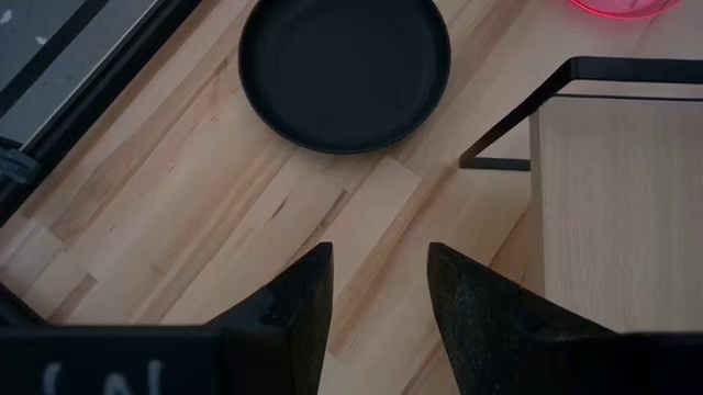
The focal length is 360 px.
up/down move to align with the black plate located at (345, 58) (tool frame): Up: 6.8 centimeters.
the black plate range from camera: 34.9 centimeters.
the black plate sideways distance from gripper: Left: 1.9 centimeters.
